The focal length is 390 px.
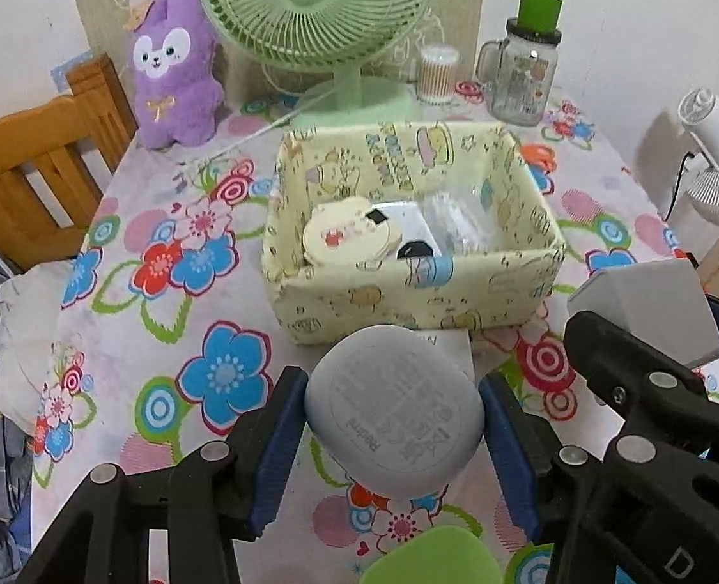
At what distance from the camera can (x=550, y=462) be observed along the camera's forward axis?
0.224ft

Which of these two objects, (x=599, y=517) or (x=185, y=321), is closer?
(x=599, y=517)

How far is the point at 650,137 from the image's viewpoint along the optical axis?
645mm

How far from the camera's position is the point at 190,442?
0.268 metres

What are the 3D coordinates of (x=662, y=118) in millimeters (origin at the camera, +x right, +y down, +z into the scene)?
(648, -372, 599)

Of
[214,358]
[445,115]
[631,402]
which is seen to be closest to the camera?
[631,402]

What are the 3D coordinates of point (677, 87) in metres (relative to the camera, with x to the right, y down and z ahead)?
(0.652, -0.421, 0.529)

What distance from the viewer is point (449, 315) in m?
0.274

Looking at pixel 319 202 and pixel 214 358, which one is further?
pixel 319 202

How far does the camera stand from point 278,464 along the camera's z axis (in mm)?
84

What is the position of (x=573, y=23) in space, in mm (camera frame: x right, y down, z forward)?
(336, -431, 452)

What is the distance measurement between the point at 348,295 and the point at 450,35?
18.65 inches

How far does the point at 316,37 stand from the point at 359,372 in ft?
1.029

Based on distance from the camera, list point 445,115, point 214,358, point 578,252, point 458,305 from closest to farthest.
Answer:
point 458,305
point 214,358
point 578,252
point 445,115

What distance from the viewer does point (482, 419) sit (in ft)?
0.330

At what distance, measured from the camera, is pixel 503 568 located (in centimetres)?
20.5

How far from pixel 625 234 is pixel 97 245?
1.973 feet

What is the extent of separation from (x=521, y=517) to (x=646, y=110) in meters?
0.868

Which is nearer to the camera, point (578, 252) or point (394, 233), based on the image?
point (394, 233)

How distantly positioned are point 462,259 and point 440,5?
17.51 inches

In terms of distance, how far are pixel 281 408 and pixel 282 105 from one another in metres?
0.525

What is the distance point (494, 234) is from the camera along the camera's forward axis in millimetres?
308

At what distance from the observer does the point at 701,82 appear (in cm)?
50.6
